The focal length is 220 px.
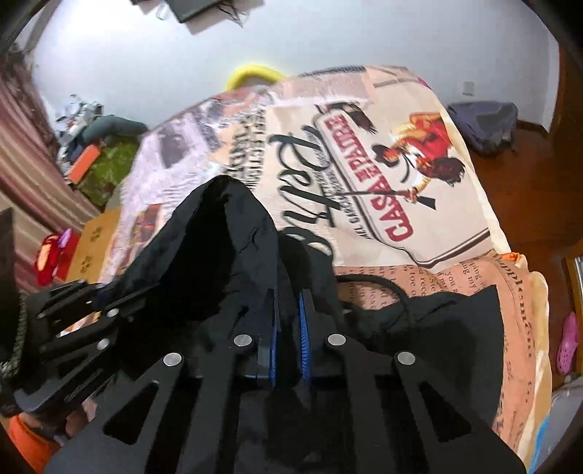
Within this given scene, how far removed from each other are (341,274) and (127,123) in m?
1.645

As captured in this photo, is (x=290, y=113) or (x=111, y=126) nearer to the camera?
(x=290, y=113)

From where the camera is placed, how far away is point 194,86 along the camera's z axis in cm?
102.5

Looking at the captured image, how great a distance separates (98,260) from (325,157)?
77.1 centimetres

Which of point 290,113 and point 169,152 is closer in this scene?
point 290,113

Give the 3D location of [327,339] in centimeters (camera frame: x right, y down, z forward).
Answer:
(1.6, 3.7, 7.8)

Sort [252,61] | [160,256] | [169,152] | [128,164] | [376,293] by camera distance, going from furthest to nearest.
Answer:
[128,164]
[252,61]
[169,152]
[376,293]
[160,256]

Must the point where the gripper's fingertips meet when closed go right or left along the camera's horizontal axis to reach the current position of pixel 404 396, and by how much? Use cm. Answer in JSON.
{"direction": "right", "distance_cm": 3.5}

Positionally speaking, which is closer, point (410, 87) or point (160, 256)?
point (160, 256)

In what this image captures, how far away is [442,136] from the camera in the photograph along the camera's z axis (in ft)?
0.975

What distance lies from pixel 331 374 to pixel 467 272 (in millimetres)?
223

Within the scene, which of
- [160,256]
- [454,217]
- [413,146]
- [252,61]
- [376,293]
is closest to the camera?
[160,256]

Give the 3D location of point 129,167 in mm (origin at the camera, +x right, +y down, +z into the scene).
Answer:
(-1115, -529, 1286)

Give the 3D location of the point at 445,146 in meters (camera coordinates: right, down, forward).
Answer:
(0.277, -0.162, 0.288)

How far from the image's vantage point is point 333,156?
1.128 ft

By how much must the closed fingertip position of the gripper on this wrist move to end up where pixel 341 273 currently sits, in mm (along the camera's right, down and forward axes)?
(57, -4, 92)

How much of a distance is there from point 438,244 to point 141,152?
66.6 cm

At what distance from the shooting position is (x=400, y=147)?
31.1 cm

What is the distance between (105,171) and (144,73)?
0.692 meters

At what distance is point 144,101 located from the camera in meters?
1.071

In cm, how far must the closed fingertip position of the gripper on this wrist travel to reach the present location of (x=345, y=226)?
17.1

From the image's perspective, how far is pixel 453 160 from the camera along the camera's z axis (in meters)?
0.272

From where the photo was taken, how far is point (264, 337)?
8.3cm

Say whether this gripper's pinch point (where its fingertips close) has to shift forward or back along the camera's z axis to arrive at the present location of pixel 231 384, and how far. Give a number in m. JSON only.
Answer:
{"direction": "back", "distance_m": 0.071}

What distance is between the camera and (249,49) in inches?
32.65

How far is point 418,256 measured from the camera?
23.7 centimetres

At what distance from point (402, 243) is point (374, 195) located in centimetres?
7.9
